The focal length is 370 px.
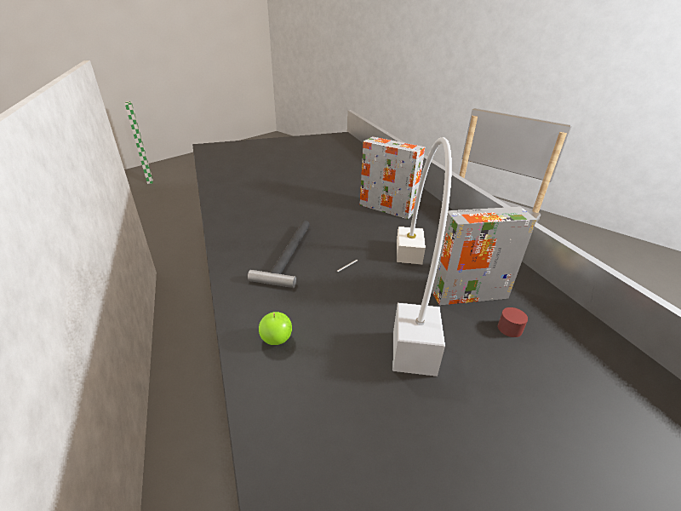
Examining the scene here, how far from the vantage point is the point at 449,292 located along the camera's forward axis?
2.649 feet

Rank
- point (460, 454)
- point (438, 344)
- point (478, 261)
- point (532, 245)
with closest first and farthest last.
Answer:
1. point (460, 454)
2. point (438, 344)
3. point (478, 261)
4. point (532, 245)

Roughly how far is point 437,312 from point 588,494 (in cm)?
32.5

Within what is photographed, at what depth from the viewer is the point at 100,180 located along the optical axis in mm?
1290

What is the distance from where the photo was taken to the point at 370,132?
5.582 feet

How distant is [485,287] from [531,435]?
32.0cm

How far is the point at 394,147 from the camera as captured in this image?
1071 millimetres

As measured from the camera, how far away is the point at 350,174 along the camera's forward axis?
1.462 m

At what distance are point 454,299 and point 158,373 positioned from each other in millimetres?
1229

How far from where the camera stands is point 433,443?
1.843ft

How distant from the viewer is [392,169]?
43.57 inches

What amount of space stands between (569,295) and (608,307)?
0.298 feet

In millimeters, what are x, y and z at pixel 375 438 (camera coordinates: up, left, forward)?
(-279, -54, 566)

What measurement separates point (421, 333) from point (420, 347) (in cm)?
2.4

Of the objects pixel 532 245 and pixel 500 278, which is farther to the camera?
pixel 532 245

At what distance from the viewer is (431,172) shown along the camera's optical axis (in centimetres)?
130.1

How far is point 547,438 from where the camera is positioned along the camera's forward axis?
1.880 feet

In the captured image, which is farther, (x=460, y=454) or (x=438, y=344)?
(x=438, y=344)

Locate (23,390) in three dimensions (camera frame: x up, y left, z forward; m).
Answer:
(-0.224, 0.527, 0.617)

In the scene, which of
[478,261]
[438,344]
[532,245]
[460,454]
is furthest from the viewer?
[532,245]

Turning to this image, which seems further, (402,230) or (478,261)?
(402,230)

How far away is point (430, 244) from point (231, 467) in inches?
36.88

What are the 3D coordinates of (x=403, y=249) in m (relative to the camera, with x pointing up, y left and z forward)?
(0.016, -0.158, 0.935)
